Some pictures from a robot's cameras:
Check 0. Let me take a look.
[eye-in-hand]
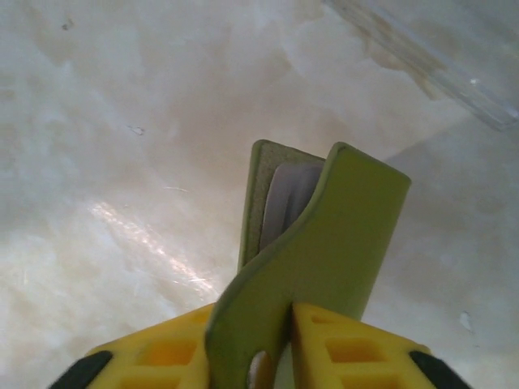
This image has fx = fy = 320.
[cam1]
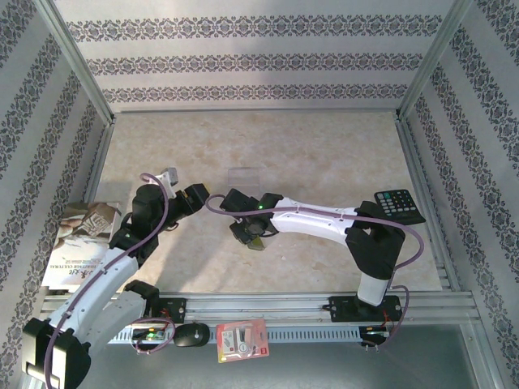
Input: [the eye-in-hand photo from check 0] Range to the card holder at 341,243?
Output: 0.103 meters
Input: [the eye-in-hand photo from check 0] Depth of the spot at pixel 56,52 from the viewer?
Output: 0.147 meters
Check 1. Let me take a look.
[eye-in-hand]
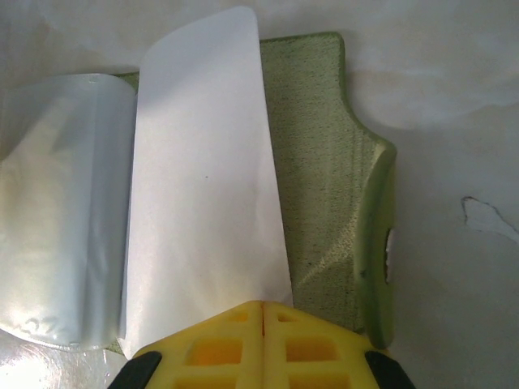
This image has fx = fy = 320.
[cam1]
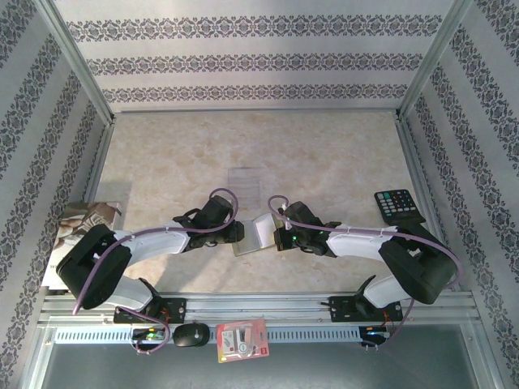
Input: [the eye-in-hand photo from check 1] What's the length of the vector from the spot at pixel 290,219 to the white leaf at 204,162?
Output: 0.031 meters
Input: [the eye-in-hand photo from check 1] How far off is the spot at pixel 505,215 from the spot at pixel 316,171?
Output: 0.045 meters
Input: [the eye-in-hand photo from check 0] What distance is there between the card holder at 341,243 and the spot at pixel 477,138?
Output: 0.091 meters
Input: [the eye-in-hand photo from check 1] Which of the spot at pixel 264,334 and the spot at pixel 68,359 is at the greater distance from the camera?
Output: The spot at pixel 68,359
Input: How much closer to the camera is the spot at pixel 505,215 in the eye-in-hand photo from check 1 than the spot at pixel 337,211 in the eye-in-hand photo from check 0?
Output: 0.025 meters
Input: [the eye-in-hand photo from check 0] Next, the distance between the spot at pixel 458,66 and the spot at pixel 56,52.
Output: 0.182 meters
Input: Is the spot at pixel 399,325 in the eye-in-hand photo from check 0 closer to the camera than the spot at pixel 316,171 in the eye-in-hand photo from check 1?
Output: Nope
